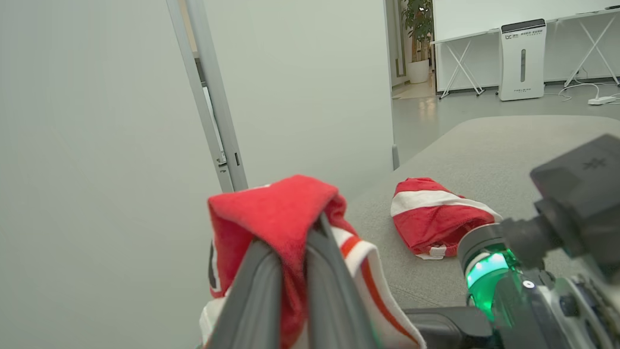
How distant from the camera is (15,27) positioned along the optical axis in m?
0.392

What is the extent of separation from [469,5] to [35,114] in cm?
391.6

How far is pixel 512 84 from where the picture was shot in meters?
3.007

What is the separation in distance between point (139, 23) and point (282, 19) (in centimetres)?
41.8

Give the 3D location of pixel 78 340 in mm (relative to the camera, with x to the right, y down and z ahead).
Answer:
(-427, 309, 486)

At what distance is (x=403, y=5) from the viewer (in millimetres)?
4454

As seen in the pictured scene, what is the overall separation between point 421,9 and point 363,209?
4.689 metres

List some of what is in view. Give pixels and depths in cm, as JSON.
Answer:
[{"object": "seat", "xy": [498, 152], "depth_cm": 78.3}, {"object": "striped garment", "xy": [433, 215], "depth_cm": 44.9}]

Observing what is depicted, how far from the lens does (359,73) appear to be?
1179mm

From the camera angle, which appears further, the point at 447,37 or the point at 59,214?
the point at 447,37

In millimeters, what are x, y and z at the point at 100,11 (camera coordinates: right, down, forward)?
(-373, -294, 484)

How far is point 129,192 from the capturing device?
0.548 metres

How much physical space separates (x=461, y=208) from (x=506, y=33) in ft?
10.601

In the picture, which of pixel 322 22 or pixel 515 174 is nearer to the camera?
pixel 515 174

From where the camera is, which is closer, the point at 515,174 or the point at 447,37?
the point at 515,174

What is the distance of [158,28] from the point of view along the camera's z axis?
0.572m

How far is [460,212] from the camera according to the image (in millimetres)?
438

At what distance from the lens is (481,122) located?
42.06 inches
